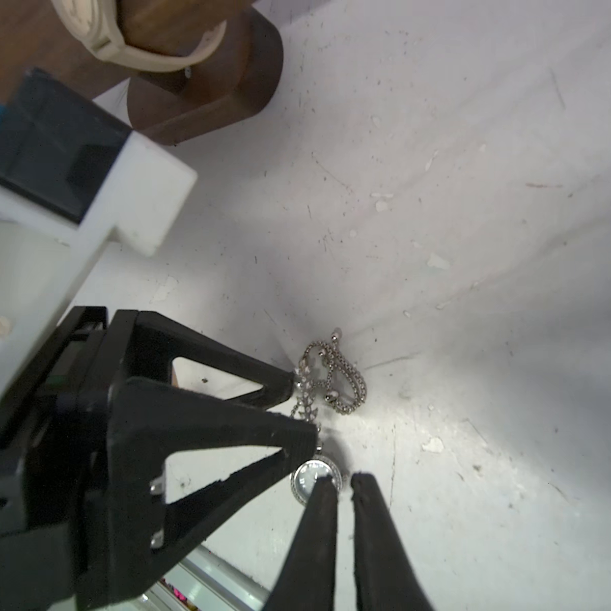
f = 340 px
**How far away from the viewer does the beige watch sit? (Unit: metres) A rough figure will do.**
0.12 m

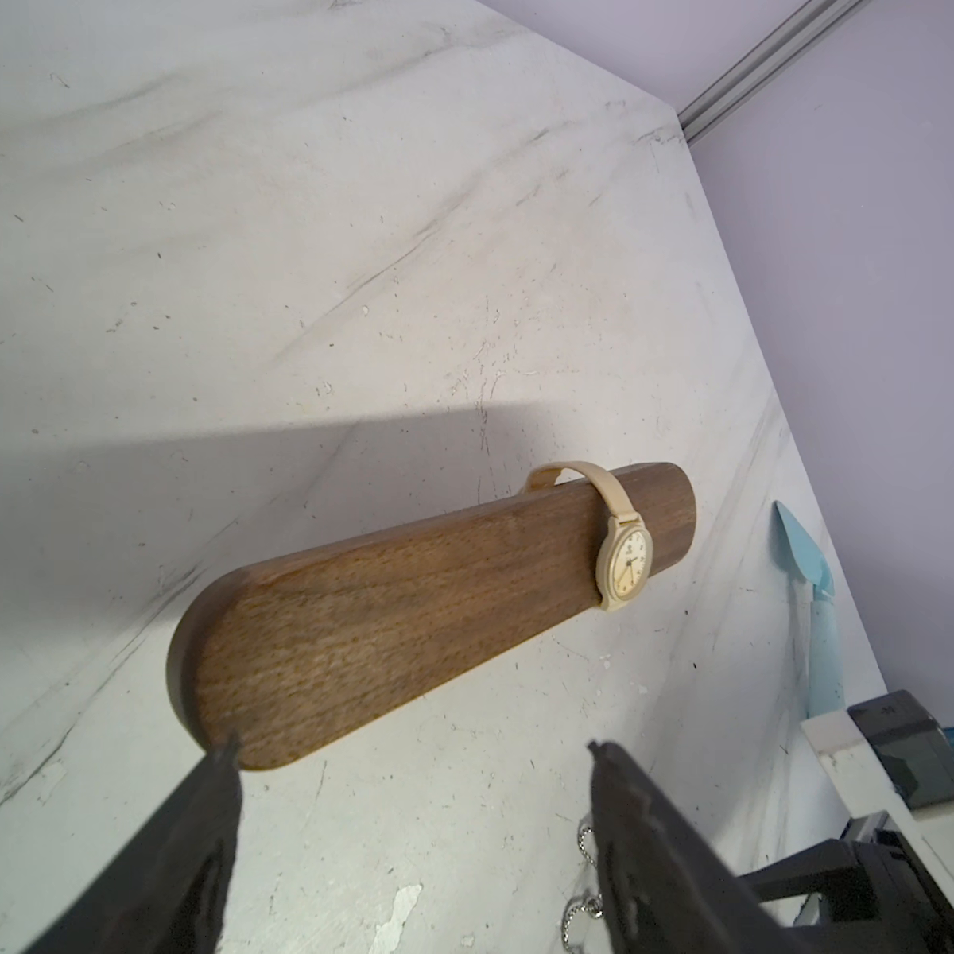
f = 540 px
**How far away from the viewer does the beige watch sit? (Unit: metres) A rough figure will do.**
0.22 m

